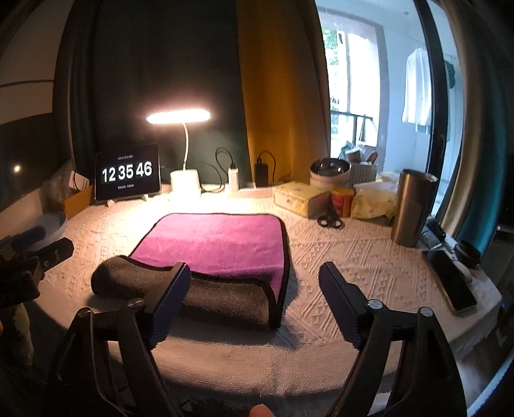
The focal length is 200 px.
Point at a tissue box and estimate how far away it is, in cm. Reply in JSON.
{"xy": [305, 200], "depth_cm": 44.2}
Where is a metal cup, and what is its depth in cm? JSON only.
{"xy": [416, 187], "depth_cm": 27.6}
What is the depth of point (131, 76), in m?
0.466
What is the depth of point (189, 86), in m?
0.499
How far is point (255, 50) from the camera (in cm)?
45.4
